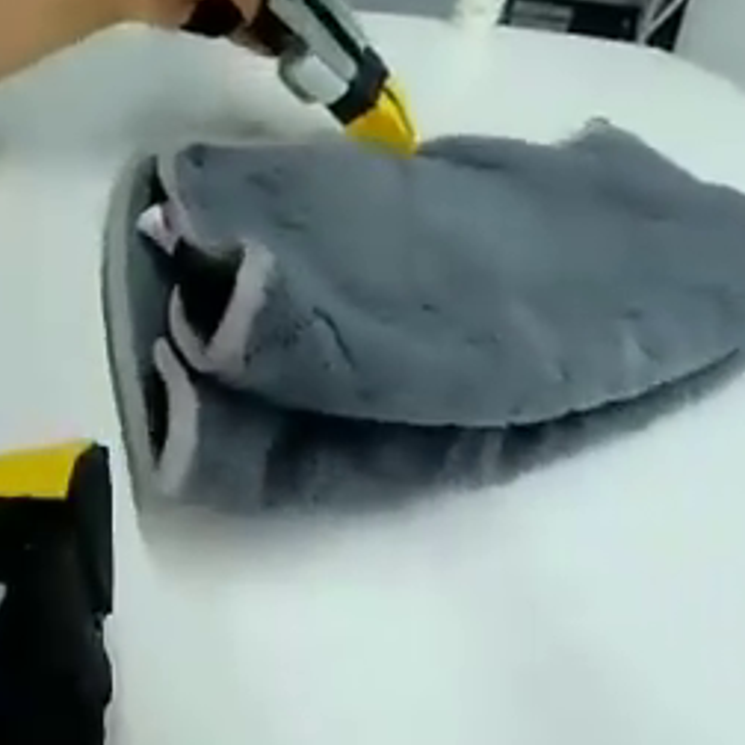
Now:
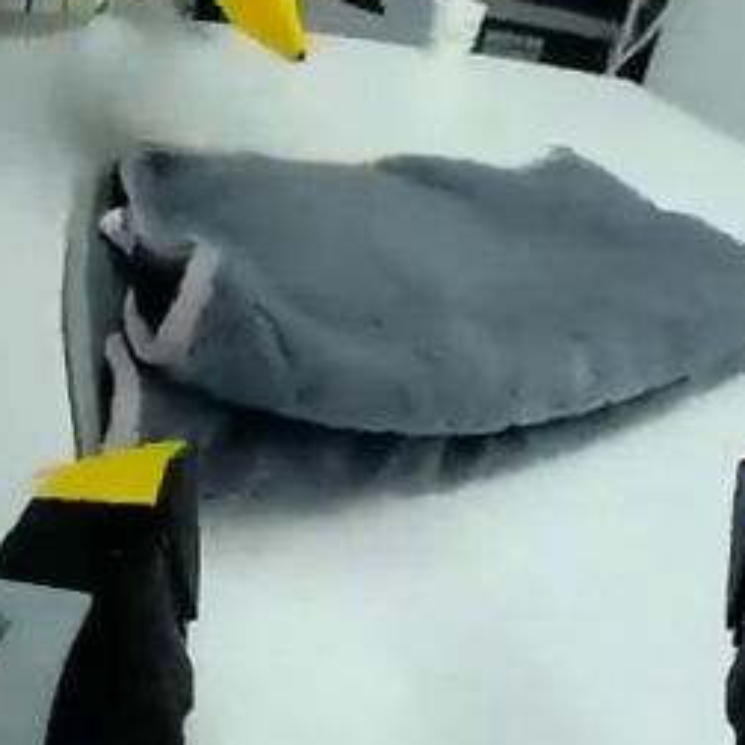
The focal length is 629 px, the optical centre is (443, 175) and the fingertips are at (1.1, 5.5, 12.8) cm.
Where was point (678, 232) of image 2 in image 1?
[719, 203]
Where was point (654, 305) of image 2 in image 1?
[701, 280]
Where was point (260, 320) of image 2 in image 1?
[319, 323]
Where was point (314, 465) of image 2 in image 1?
[374, 463]
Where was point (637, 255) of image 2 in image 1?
[680, 229]
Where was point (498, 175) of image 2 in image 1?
[538, 152]
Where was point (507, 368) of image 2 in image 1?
[560, 352]
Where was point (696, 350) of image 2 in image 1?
[744, 324]
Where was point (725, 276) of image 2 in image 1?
out of view
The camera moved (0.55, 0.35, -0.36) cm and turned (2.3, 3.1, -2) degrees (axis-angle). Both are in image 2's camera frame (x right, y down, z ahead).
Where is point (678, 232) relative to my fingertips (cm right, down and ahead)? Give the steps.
Match in image 1: (719, 203)
Lens distortion: too large to triangulate
Depth ≈ 35.9 cm
Right of the camera ≈ 14.1 cm
Down from the camera ≈ 3.4 cm
Offset = (right, down, depth) − fingertips = (14.1, 3.4, 35.9) − (1.1, 5.5, 12.8) = (13.0, -2.1, 23.1) cm
Between the fingers? no
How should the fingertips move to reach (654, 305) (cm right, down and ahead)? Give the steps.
Match in image 1: (701, 280)
Lens distortion: too large to triangulate
Depth ≈ 27.2 cm
Right of the camera ≈ 9.7 cm
Down from the camera ≈ 6.0 cm
Offset = (right, down, depth) − fingertips = (9.7, 6.0, 27.2) − (1.1, 5.5, 12.8) = (8.6, 0.5, 14.4) cm
Between the fingers? no
